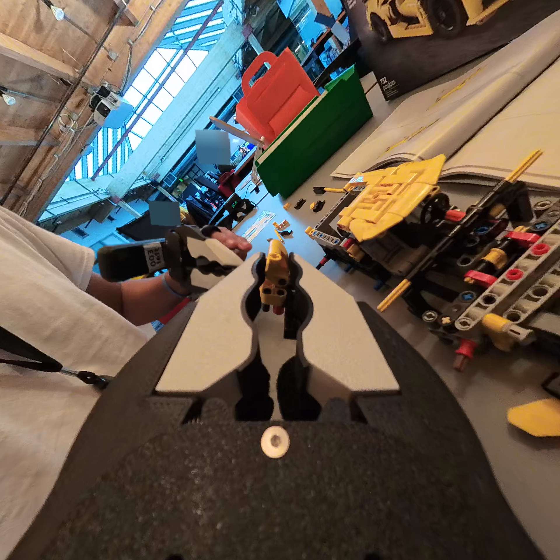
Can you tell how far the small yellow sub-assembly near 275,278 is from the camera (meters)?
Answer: I'd say 0.134 m.
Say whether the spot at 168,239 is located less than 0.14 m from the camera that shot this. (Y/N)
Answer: N
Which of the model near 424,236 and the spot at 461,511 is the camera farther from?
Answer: The model near 424,236, by depth.
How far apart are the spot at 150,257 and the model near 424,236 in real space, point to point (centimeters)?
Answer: About 32.3 cm, straight-line.
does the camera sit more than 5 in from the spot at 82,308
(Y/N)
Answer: Y
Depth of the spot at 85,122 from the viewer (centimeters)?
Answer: Roughly 395.6 cm from the viewpoint.
